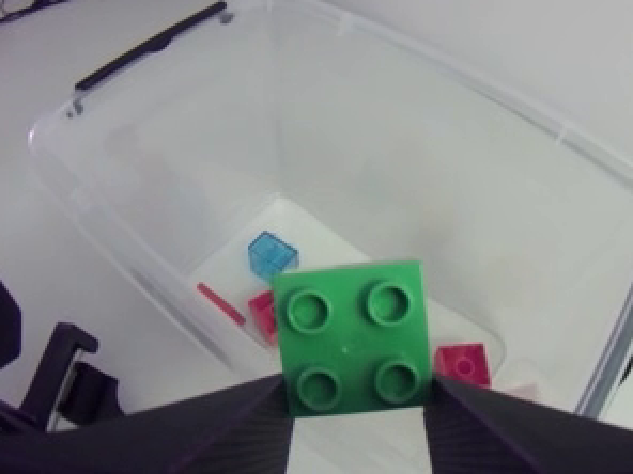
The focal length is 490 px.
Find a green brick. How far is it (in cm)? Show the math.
Pixel: (356, 334)
Edge pixels: (278, 347), (429, 330)
Apparent size = √((429 - 278)² + (347 - 330)²) = 152 px
True size ≈ 3.2 cm
Distance = focal length × true size / apparent size = 490 × 3.2 / 152 = 10.3 cm
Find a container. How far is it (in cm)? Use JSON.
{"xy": [559, 122], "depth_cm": 22.3}
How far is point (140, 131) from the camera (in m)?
0.259
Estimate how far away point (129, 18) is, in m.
0.585
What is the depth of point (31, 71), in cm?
51.7
